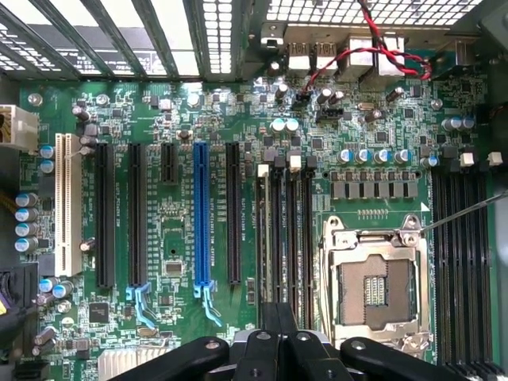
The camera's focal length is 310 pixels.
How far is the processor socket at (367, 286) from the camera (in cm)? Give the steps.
Actual size ~ 7.7 cm
Edges: (319, 287), (427, 285)
Size in the image = sqrt((427 - 319)**2 + (287 - 285)**2) = 108 px
Depth = focal length * actual size / size in the image = 310 * 7.7 / 108 = 22.1 cm
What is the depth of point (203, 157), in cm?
20.6
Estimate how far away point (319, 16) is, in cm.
17.2
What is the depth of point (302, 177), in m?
0.211
